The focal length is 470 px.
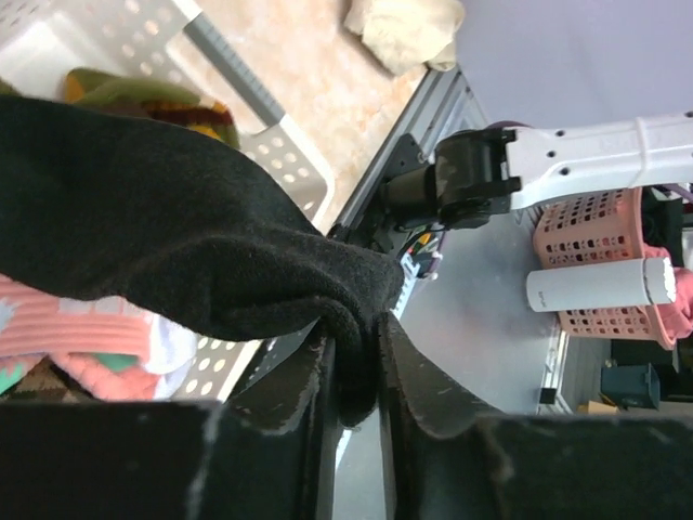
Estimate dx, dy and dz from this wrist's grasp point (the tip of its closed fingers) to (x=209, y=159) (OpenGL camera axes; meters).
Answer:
(-0.058, 0.059, -0.036)

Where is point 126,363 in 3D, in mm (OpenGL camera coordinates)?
(-117, -55, -250)

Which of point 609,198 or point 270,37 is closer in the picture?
point 270,37

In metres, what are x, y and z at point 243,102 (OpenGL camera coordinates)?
(-0.069, 0.106, -0.316)

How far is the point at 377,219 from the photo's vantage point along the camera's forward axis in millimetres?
506

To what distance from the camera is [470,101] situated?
2.392 feet

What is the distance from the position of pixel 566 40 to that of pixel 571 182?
336 mm

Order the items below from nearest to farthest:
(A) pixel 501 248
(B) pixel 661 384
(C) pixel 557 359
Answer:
(A) pixel 501 248, (C) pixel 557 359, (B) pixel 661 384

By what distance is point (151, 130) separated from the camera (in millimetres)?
201

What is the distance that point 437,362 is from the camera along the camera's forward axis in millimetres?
571

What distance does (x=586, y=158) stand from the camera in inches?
15.57

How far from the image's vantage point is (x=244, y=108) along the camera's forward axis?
1.049ft

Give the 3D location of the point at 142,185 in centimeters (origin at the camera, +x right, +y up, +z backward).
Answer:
(-8.1, 3.0, -18.8)

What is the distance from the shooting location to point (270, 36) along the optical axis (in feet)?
1.44

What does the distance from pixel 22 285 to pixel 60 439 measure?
20.2 centimetres

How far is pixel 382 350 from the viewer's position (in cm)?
10.9

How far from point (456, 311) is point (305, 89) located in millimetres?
339

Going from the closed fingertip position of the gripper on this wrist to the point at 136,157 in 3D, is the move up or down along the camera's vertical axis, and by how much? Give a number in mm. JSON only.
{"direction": "up", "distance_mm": 62}

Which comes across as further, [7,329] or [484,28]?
[484,28]

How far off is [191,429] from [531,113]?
79.1 centimetres

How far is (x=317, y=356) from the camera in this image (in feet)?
0.34

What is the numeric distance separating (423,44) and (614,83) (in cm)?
29.4

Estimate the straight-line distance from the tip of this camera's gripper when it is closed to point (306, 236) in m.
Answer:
0.03

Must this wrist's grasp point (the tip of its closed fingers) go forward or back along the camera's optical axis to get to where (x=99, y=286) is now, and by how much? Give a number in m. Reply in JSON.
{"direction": "forward", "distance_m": 0.037}

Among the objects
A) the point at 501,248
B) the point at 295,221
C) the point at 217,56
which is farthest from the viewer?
the point at 501,248

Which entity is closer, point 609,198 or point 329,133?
point 329,133

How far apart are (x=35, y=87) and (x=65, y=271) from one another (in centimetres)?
16.2
